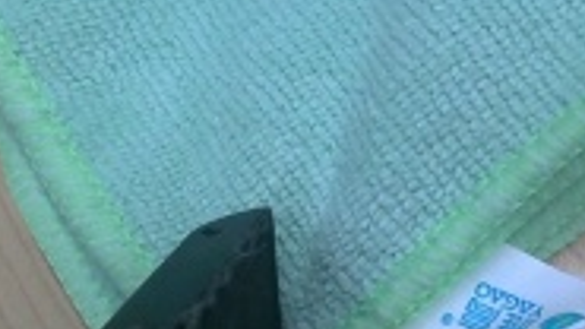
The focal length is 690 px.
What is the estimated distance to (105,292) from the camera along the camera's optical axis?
0.350 feet

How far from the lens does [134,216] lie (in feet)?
0.35

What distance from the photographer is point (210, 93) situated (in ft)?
0.36

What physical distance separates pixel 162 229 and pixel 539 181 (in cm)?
5.3

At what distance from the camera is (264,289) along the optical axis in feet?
0.28

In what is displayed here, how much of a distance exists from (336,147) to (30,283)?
0.07 meters

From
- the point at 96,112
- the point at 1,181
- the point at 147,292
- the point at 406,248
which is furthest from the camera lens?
the point at 1,181

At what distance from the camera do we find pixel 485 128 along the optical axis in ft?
0.29

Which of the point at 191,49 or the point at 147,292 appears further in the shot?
the point at 191,49

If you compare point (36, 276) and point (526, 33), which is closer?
point (526, 33)

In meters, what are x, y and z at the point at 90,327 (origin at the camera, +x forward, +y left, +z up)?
(0.114, 0.031, -0.025)

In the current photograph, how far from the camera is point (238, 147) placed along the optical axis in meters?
0.10

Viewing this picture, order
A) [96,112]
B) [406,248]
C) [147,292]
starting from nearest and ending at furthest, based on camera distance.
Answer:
1. [147,292]
2. [406,248]
3. [96,112]

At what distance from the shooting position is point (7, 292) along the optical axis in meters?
0.13

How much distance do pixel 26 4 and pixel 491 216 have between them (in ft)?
0.30

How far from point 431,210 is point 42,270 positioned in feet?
0.24

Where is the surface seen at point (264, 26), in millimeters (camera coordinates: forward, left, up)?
(115, 4, 22)

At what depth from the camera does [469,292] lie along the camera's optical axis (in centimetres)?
8.9

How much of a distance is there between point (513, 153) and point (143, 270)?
54 millimetres

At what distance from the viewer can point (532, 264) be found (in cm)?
8.4

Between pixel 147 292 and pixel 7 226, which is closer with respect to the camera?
pixel 147 292

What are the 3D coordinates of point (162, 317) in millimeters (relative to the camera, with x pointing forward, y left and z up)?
(69, 12, -15)

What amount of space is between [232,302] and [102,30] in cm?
6.7
